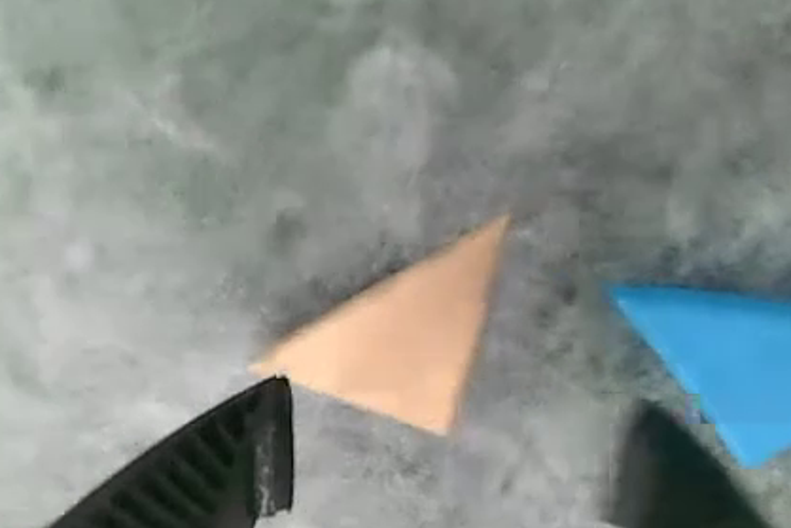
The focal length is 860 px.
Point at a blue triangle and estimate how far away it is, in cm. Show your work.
Position in the image: (773, 368)
Edges: (758, 464), (779, 300)
Size in the image = √((779 − 758)² + (464 − 300)²) = 165 px
Real size ≈ 2.5 cm
Distance from the camera = focal length × real size / size in the image = 860 × 2.5 / 165 = 13.0 cm
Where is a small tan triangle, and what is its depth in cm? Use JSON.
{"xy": [394, 352], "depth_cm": 13.6}
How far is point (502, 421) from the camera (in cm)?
14.1
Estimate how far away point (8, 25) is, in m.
0.13
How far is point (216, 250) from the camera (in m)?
0.14
